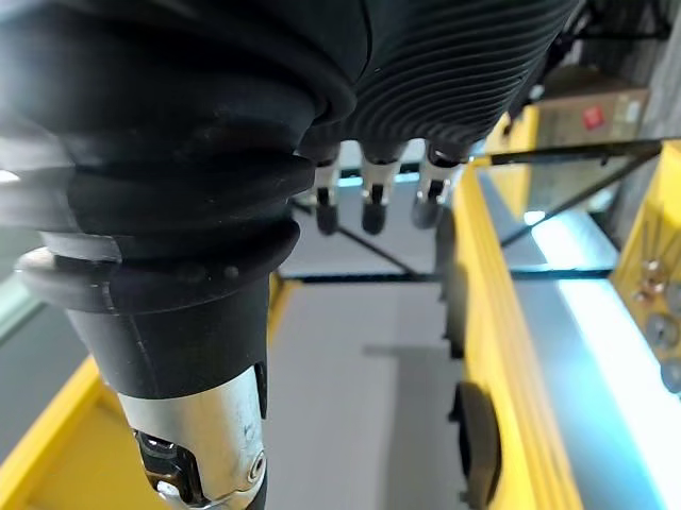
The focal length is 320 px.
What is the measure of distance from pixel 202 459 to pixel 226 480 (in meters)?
0.012

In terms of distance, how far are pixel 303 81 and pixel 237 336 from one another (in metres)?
0.056

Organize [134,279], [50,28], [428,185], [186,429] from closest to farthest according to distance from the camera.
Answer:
[50,28]
[134,279]
[186,429]
[428,185]

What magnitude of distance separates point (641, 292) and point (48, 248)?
41.71 inches

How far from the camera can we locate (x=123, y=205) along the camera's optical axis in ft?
0.171

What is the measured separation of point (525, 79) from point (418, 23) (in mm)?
36

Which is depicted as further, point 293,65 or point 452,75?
point 452,75

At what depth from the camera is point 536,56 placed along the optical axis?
75mm

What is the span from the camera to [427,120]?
93 mm

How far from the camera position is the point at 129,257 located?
6.0cm

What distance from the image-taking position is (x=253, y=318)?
3.08 inches

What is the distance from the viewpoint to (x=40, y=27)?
0.038 metres

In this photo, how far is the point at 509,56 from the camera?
7.4 cm

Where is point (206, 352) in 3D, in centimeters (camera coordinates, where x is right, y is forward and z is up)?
(-2.9, 7.4, -1.9)

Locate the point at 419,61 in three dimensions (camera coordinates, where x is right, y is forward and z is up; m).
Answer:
(0.020, 0.074, 0.048)

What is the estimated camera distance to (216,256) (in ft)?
0.210

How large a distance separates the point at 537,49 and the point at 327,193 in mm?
108

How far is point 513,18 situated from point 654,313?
0.946 metres

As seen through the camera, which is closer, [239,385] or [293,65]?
[293,65]

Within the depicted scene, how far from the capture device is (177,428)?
0.082 metres

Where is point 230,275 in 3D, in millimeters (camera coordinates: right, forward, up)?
(-20, 64, -2)

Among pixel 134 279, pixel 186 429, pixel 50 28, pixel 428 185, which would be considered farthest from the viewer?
pixel 428 185

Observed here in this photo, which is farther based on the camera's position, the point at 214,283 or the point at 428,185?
the point at 428,185
